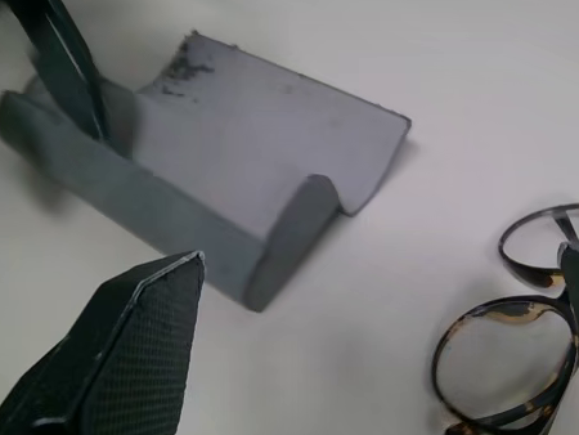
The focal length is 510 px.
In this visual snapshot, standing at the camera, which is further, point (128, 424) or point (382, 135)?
point (382, 135)

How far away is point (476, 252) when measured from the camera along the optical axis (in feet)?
0.716

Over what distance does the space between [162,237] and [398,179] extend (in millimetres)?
116

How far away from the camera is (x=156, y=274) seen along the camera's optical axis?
8.2cm

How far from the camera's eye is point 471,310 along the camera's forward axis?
0.197 m

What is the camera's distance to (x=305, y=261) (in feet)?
0.715

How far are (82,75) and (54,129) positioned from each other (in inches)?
1.13

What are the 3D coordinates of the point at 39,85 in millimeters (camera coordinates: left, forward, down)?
(120, 260, -64)

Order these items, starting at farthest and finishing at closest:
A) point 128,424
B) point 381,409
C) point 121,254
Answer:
point 121,254 → point 381,409 → point 128,424

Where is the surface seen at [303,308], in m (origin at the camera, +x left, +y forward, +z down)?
(-0.006, 0.203, 0.036)

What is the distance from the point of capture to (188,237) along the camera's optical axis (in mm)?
194

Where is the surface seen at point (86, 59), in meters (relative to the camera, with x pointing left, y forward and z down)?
(0.092, 0.244, -0.072)

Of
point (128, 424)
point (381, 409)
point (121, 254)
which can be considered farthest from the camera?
point (121, 254)

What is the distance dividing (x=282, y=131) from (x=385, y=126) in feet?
0.170

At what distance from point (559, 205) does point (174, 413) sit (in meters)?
0.213

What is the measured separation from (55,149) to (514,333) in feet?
0.669

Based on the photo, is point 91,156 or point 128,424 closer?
point 128,424

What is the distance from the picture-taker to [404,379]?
0.592ft

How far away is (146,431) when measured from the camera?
0.237 feet

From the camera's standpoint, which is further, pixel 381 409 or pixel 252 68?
pixel 252 68

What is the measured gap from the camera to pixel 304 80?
26.6 cm

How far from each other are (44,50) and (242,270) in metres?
0.144

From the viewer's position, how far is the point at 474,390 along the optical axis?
0.579 feet
